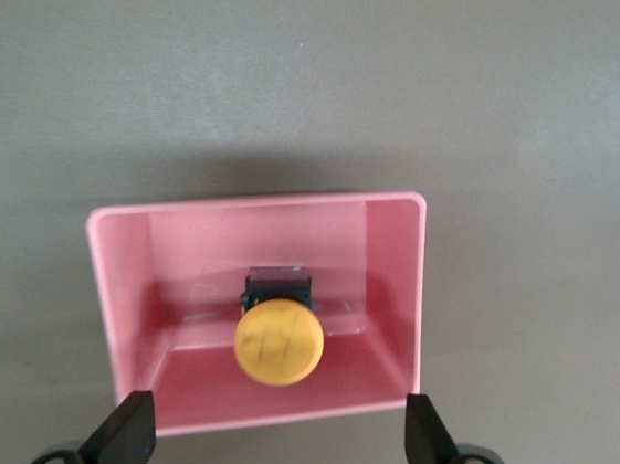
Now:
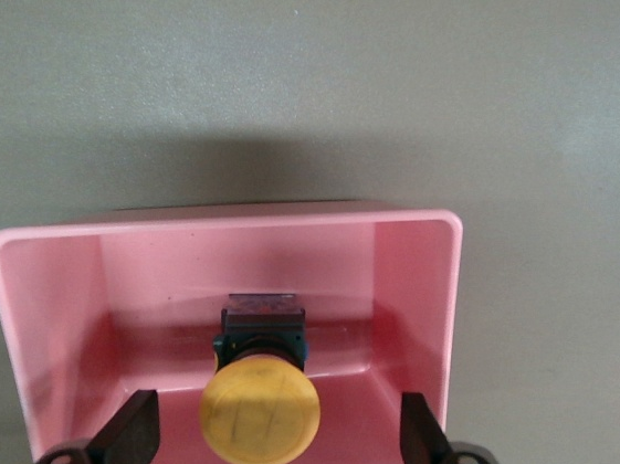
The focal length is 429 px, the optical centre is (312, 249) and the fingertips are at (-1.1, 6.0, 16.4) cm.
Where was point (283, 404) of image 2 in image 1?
[296, 332]
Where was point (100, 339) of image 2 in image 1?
[151, 303]
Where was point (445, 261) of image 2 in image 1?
[414, 232]
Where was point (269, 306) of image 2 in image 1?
[282, 274]
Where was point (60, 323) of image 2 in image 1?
[129, 284]
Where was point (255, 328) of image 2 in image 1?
[273, 288]
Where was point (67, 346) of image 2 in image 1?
[134, 302]
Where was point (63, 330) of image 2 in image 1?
[131, 290]
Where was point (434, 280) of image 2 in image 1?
[407, 247]
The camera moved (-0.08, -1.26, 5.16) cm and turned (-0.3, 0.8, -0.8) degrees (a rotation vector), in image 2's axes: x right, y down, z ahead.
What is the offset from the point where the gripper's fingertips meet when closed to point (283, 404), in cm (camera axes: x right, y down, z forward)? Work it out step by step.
Match in image 1: (296, 332)
Lens distortion: small
Without the rotation = (296, 332) rotated by (0.3, -0.8, 0.8) degrees = (289, 329)
Parallax in y = 329 - 404 = -75 px
Pixels from centre = 329 - 249 = 80 px
Depth = (focal length * move down - pixels from centre * move ahead) / parallax = (429 * (-1.26) - 80 * 5.16) / (-75) = (-540.54 - 412.8) / (-75) = -953.34 / (-75) = 12.7 cm
Right of the camera = (x - centre x) * depth / focal length = (283 - 312) * 12.7 / 429 = -0.9 cm
Down from the camera = (y - centre y) * depth / focal length = (404 - 249) * 12.7 / 429 = 4.6 cm
Offset = (right, down, depth) - fingertips = (-0.9, 4.6, 12.7) - (-1.1, 6.0, 16.4) = (0.2, -1.4, -3.7) cm
Between the fingers? maybe
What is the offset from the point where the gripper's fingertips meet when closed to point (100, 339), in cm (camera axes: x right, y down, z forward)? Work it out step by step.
Match in image 1: (151, 303)
Lens distortion: small
Without the rotation = (151, 303) rotated by (0.3, -0.8, 0.8) degrees = (144, 299)
Parallax in x = 144 - 100 = 44 px
Pixels from centre = 144 - 312 = -168 px
Depth = (focal length * move right - pixels from centre * move ahead) / parallax = (429 * (-0.08) - (-168) * 5.16) / 44 = (-34.32 - (-866.88)) / 44 = 832.56 / 44 = 18.9 cm
Right of the camera = (x - centre x) * depth / focal length = (100 - 312) * 18.9 / 429 = -9.3 cm
Down from the camera = (y - centre y) * depth / focal length = (339 - 249) * 18.9 / 429 = 4.0 cm
Offset = (right, down, depth) - fingertips = (-9.3, 4.0, 18.9) - (-1.1, 6.0, 16.4) = (-8.2, -2.0, 2.5) cm
Between the fingers? no
